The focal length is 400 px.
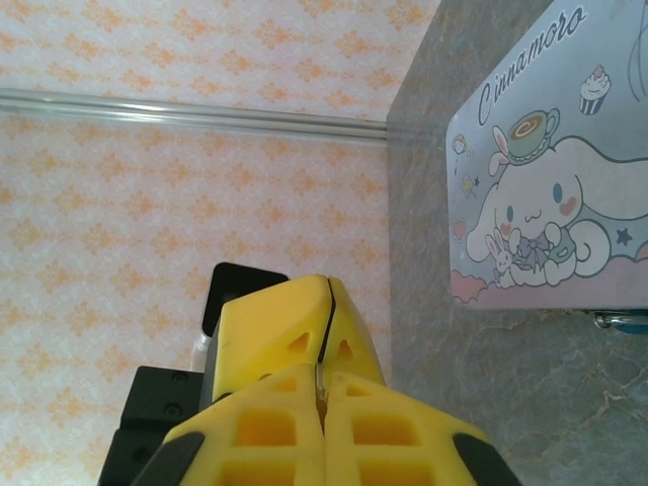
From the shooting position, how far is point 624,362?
0.691 ft

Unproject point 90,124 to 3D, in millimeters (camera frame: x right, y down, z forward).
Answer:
(-465, -227, 769)

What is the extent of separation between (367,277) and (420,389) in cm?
27.6

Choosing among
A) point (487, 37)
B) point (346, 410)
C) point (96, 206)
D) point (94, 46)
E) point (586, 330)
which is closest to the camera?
point (346, 410)

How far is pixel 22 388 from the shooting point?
0.636 m

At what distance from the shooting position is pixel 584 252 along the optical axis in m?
0.145

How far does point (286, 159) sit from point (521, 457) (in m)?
0.645

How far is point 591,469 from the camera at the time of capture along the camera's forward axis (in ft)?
0.749

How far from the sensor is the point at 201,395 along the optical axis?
14.4cm

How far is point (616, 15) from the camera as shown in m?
0.134

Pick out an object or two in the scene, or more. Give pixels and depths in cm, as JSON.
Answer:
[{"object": "padlock", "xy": [620, 320], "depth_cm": 16.9}, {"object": "key", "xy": [319, 383], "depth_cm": 8.3}]

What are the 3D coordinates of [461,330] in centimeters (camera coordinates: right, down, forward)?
(13.7, 9.3, 40.5)

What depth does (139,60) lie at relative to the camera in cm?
65.9

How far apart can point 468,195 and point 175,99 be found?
690 mm

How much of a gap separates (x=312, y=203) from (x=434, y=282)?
0.365 metres

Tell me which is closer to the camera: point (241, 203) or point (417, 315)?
point (417, 315)

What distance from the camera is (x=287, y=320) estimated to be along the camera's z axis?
0.340 feet

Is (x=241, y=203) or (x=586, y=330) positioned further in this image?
(x=241, y=203)
